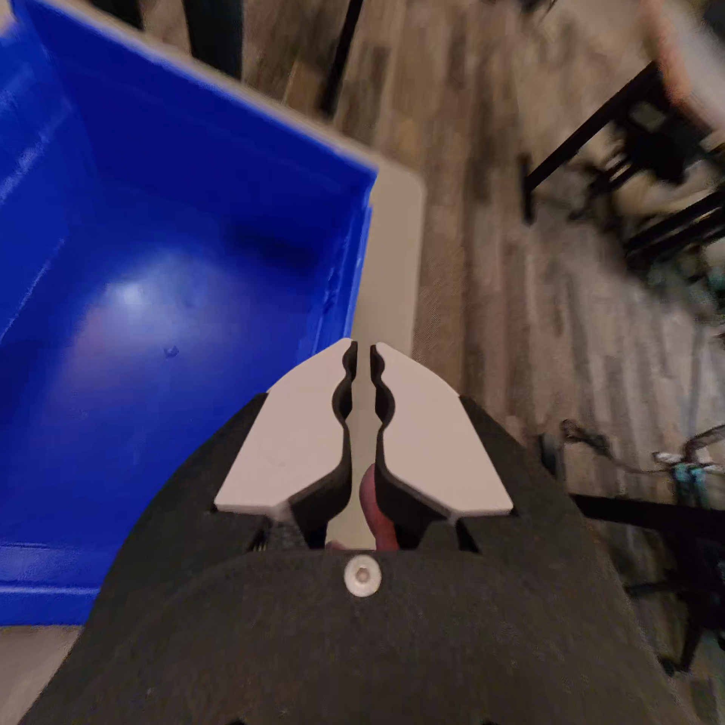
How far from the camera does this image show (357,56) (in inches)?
64.57

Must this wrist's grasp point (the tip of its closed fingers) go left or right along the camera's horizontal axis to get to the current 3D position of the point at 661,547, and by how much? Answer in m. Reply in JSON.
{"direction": "right", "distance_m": 1.477}

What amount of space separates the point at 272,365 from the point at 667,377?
2.67 metres

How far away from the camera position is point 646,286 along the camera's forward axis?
2.20 metres

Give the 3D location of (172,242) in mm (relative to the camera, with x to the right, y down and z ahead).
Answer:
(-157, -99, 252)

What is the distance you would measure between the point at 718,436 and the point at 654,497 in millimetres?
720

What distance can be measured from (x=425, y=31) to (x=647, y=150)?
1.56m

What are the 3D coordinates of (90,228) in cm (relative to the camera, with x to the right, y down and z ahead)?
(-20.6, -10.2, 23.0)

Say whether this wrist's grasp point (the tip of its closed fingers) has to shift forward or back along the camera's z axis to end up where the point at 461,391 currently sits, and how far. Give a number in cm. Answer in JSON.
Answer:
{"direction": "forward", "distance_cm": 115.6}

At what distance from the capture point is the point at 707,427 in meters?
1.99

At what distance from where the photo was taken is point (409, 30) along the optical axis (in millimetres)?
1907

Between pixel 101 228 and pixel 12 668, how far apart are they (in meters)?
0.28

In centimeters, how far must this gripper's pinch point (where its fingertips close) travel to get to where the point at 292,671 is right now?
11.6

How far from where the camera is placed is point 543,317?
1646 mm

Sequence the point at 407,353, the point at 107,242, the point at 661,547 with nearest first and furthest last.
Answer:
1. the point at 107,242
2. the point at 407,353
3. the point at 661,547

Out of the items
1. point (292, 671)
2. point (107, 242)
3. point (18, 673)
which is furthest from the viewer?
point (107, 242)

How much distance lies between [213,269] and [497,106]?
2.67 m

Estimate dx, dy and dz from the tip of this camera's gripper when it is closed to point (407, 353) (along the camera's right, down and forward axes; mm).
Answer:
(46, -2, 172)

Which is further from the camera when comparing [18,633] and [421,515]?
[18,633]

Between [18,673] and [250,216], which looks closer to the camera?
[18,673]

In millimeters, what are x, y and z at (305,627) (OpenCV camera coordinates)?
(-8, 39, 45)

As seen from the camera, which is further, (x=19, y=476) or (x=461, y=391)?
(x=461, y=391)

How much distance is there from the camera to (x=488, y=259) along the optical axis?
1.60 m

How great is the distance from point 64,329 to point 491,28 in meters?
3.55

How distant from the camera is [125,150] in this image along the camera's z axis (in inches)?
8.88

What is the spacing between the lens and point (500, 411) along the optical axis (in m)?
1.35

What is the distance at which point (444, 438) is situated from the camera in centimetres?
8.0
